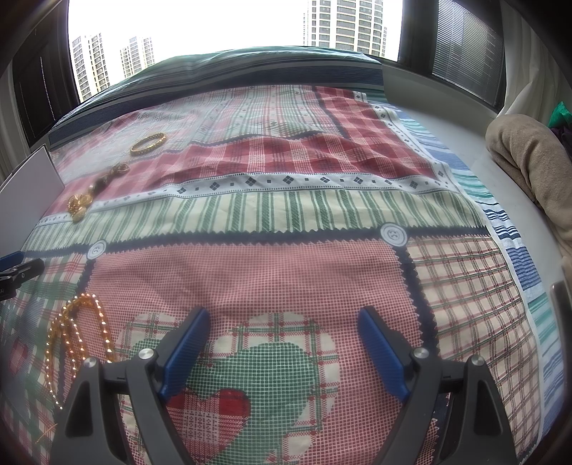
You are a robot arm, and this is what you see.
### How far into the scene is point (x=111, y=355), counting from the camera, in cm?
around 8.7 cm

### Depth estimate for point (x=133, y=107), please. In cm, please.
around 41.6 cm

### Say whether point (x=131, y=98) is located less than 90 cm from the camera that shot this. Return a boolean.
true

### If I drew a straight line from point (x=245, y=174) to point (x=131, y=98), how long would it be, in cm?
around 56.9 cm

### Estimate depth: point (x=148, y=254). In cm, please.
around 13.4 cm

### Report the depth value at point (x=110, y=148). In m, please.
around 0.296 m

